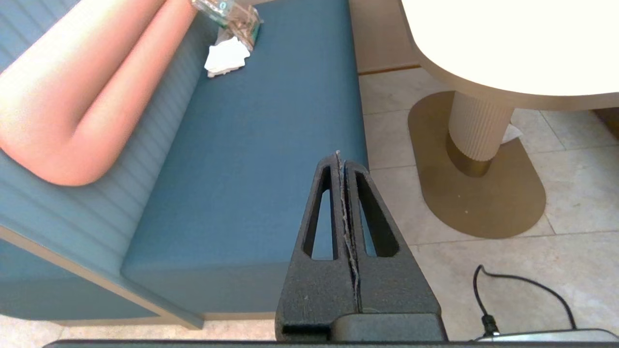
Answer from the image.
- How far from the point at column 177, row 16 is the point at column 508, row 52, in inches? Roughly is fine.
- roughly 35 in
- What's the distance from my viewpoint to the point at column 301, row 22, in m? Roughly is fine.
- roughly 1.15 m
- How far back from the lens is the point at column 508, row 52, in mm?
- roughly 374 mm
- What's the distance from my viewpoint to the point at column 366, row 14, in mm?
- roughly 1403 mm
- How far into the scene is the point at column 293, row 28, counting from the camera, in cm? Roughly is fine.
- roughly 114 cm
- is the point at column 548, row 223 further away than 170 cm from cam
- no
